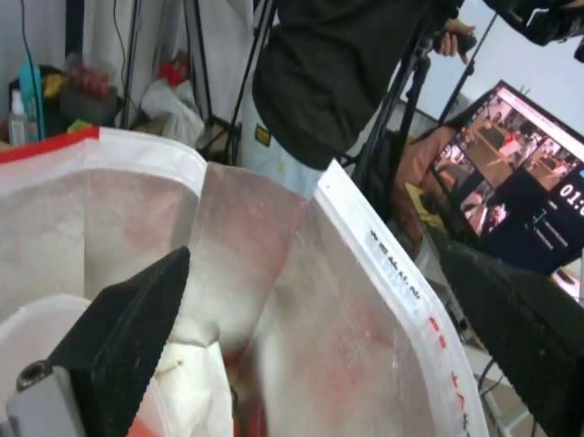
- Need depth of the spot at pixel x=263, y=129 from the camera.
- 31.1 in
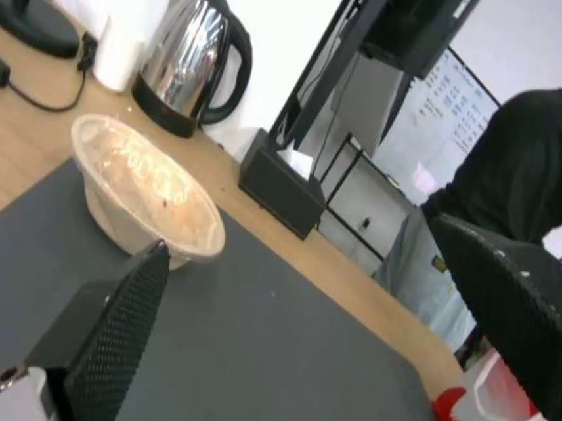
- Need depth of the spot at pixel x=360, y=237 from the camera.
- 128.3 in
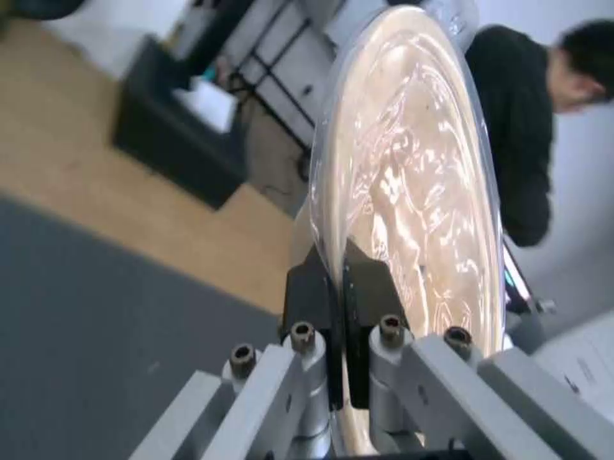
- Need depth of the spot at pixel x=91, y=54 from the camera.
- 19.0 in
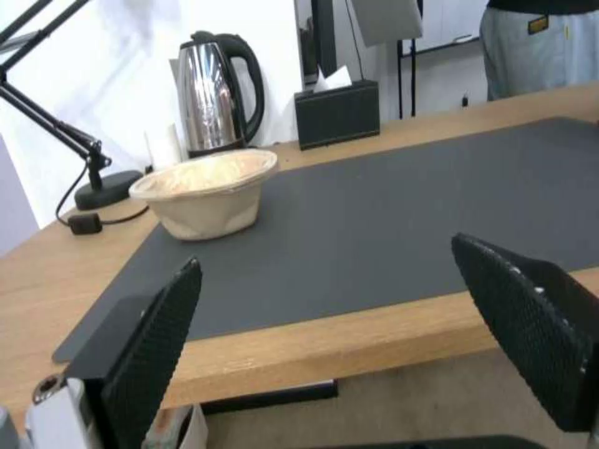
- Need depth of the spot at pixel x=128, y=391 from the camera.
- 2.9 in
